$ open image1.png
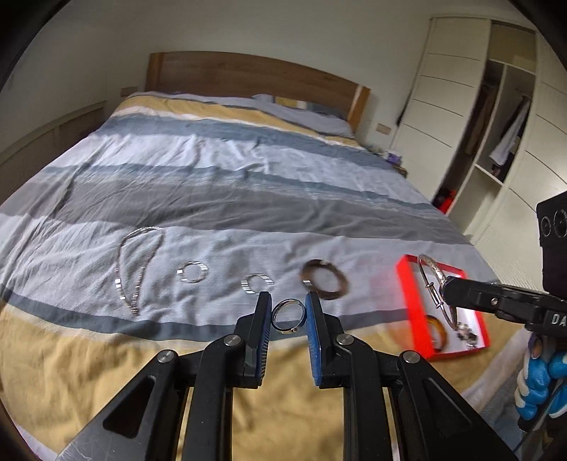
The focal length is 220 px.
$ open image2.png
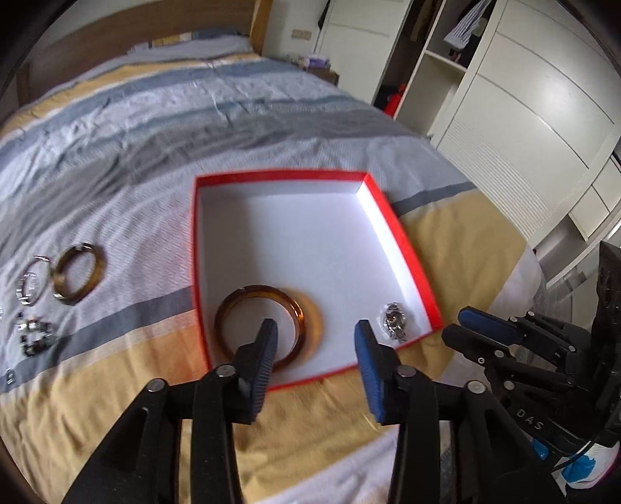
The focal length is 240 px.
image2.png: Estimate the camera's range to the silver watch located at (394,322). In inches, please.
8.6 in.
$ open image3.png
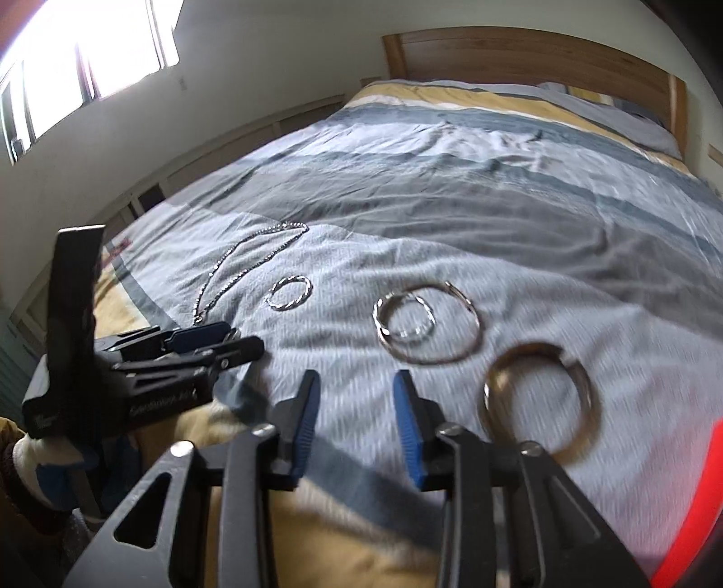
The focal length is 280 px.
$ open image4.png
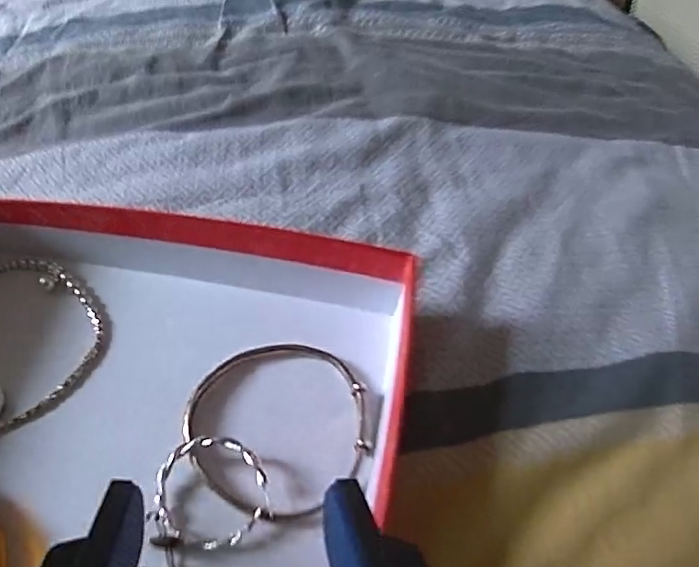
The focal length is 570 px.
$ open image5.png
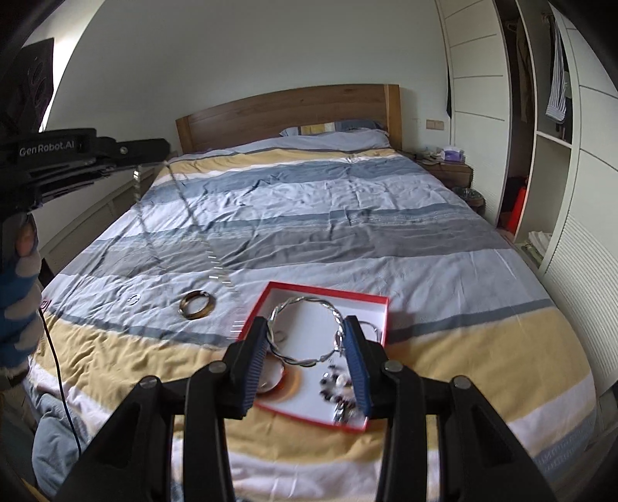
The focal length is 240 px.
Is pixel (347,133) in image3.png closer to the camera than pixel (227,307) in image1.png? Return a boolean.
False
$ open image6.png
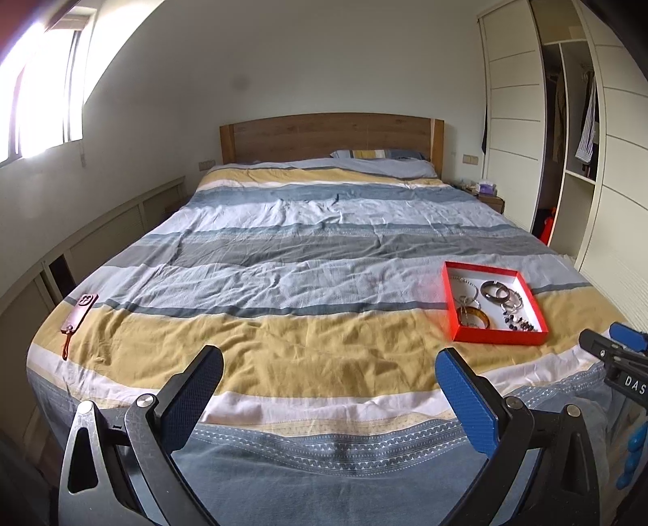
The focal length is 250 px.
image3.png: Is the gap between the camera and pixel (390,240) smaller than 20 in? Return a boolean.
True
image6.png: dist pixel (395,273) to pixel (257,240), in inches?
16.4 in.
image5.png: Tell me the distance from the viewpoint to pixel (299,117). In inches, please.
62.3 in.
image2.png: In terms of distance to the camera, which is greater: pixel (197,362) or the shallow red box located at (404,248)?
The shallow red box located at (404,248).
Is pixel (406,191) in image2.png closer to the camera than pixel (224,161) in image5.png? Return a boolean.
True
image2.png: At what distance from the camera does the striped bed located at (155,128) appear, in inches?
13.2 in.
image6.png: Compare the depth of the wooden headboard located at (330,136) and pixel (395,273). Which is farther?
The wooden headboard located at (330,136).
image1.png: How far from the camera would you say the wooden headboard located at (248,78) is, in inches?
51.6 in.
